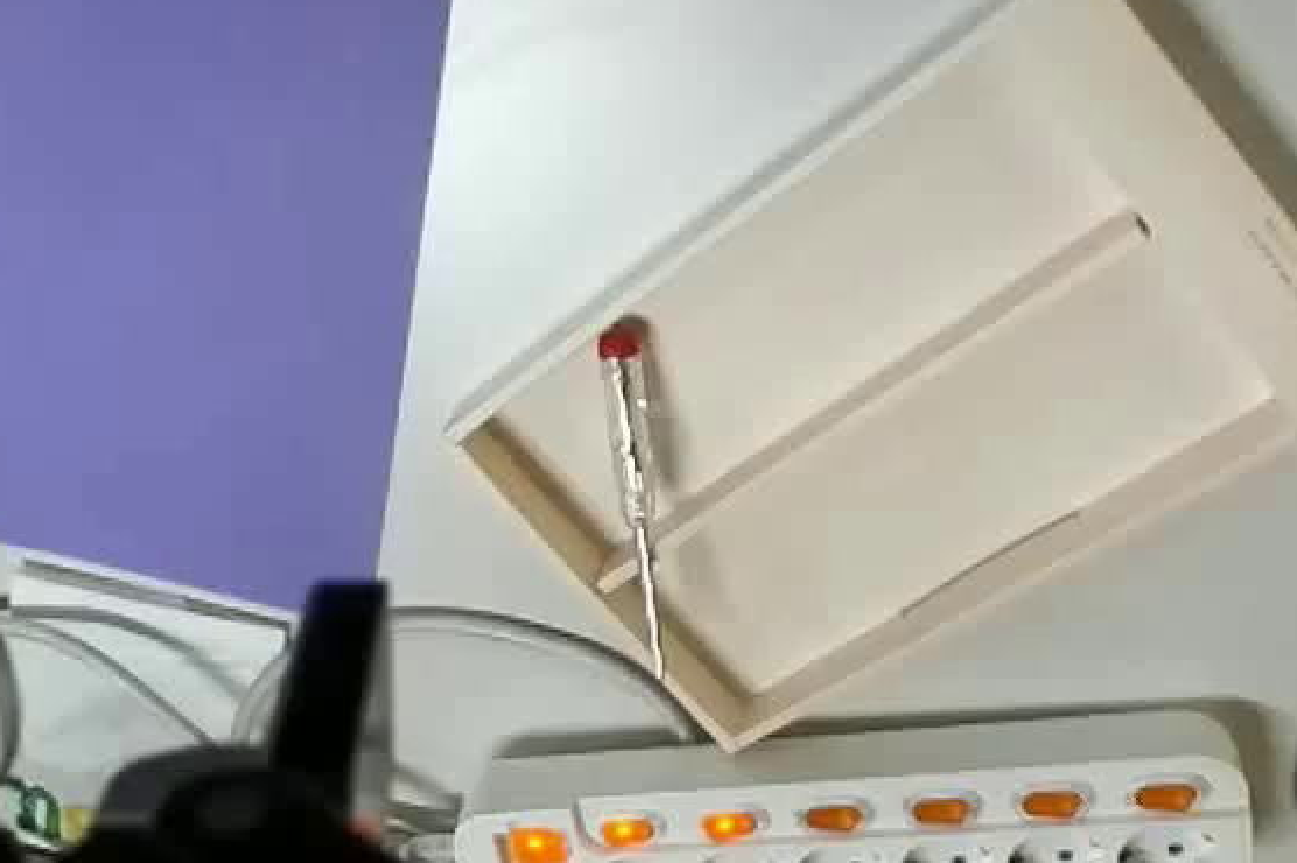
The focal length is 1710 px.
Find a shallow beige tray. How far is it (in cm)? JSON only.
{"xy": [1204, 201], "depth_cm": 55.7}
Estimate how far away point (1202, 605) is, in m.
0.662
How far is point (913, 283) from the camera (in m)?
0.614
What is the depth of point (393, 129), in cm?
62.7
